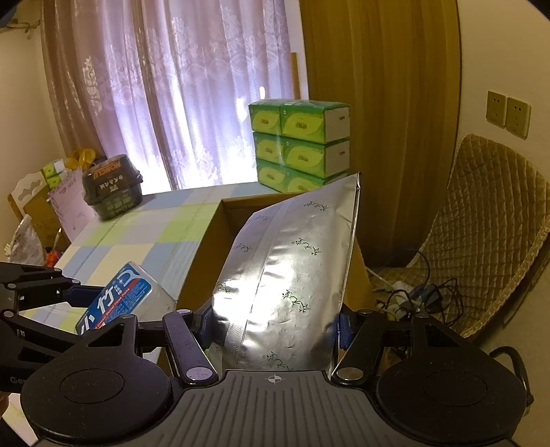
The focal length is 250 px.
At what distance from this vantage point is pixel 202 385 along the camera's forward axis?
0.054 metres

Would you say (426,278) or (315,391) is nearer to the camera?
(315,391)

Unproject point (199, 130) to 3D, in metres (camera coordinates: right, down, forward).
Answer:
(-0.479, -0.694, 1.511)

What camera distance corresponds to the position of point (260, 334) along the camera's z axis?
0.103m

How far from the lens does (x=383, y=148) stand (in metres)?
0.710

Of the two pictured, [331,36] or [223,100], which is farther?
[223,100]

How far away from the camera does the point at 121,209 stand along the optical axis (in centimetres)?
73.5

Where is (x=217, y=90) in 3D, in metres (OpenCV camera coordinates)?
(-0.343, -0.892, 1.354)

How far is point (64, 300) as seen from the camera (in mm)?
150

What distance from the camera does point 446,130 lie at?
25.46 inches

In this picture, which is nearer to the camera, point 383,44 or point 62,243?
point 383,44

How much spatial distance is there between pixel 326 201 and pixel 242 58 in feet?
4.926

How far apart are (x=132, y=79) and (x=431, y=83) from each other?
159.6 centimetres

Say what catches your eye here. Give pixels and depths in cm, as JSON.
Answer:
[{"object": "silver foil pouch", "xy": [292, 275], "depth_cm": 11.5}, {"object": "cardboard box", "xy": [206, 254], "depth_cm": 37.1}, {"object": "quilted chair", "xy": [488, 220], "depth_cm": 48.5}, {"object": "dark lidded container", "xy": [112, 189], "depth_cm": 67.7}, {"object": "floss pick box", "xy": [117, 296], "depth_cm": 16.2}]

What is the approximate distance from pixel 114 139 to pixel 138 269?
1788 mm

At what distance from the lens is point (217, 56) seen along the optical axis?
121.7 cm

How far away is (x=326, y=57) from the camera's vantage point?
0.560m

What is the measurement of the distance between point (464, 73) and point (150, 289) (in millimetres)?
933
